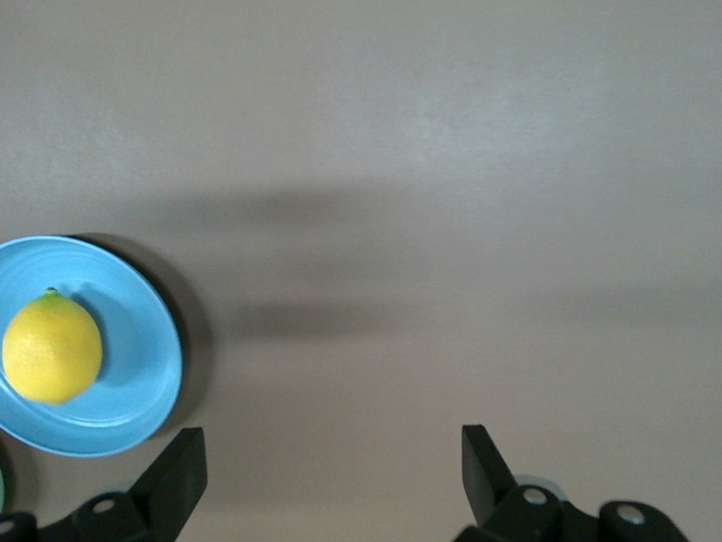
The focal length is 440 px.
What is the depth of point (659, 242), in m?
0.339
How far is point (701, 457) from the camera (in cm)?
37.7
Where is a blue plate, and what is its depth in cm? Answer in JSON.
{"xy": [135, 349], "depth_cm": 38.3}
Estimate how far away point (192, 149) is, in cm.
34.6
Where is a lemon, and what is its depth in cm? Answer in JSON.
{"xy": [52, 347], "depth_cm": 33.4}
